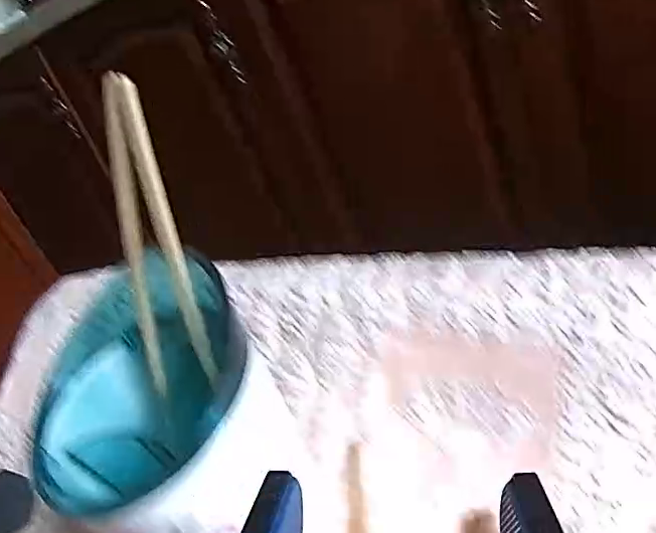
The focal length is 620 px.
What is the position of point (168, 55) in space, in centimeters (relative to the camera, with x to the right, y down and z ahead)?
(-26.7, -35.0, 96.1)

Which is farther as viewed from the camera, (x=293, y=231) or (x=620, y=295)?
(x=293, y=231)

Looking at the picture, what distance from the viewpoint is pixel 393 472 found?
30.8 centimetres

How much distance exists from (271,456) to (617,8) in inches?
27.68

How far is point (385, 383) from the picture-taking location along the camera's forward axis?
0.336 meters

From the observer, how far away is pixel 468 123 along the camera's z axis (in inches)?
34.23

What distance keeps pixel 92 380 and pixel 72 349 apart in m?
0.019

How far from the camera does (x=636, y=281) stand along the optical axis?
278mm

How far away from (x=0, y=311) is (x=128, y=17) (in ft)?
2.617

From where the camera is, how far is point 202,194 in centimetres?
115.0

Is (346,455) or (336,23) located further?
(336,23)

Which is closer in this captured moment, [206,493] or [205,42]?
[206,493]

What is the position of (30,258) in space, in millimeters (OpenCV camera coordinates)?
(-749, -33, 1432)

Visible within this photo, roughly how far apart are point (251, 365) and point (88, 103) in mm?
1002

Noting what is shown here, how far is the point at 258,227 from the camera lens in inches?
45.77

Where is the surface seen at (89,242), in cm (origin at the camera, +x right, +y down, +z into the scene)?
(-55.9, -6.3, 137.2)

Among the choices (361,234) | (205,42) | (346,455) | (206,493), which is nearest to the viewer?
(206,493)

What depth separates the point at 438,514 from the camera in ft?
0.917

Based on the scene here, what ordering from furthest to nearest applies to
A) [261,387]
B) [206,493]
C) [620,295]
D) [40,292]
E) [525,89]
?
[40,292]
[525,89]
[620,295]
[261,387]
[206,493]

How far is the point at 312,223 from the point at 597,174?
0.501m

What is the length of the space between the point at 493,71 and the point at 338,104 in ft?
0.798

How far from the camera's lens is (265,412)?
251 millimetres

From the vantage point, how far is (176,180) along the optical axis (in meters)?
1.149
